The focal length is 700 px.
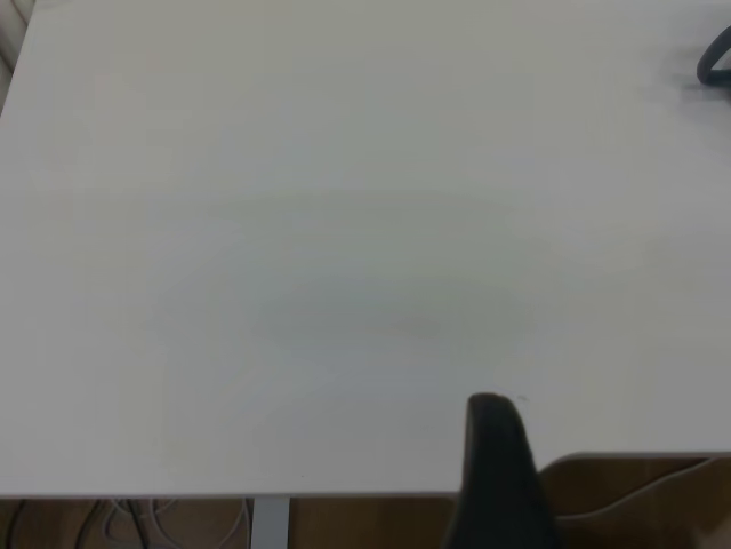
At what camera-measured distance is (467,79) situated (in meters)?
0.586

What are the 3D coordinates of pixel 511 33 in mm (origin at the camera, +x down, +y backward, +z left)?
(-214, -606, -118)

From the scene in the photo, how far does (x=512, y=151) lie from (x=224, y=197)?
228 mm

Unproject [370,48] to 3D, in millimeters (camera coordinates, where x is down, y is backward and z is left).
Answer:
(-202, -605, 2)

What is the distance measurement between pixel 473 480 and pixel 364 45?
559mm

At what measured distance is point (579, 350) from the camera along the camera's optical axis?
0.478m

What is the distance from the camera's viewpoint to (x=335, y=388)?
1.550 feet

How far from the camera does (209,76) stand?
597 millimetres

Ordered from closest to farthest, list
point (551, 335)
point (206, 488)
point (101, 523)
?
point (206, 488)
point (551, 335)
point (101, 523)

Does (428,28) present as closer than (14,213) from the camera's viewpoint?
No

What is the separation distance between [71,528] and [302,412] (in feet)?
2.840

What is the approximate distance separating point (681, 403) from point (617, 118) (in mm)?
233

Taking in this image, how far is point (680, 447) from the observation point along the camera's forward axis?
45.0 centimetres

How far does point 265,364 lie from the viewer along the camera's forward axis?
48.2 cm

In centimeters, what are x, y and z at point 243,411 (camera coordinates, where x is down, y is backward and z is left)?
(8.6, -46.8, 8.6)

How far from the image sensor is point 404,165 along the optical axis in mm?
550

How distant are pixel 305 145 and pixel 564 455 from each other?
0.304 metres

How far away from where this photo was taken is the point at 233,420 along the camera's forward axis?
0.465m

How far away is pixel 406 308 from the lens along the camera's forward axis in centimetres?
49.7

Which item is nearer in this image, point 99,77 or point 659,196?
point 659,196

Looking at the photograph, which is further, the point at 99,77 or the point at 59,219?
the point at 99,77

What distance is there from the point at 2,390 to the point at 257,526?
2.142ft

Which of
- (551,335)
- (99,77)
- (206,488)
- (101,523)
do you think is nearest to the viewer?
(206,488)
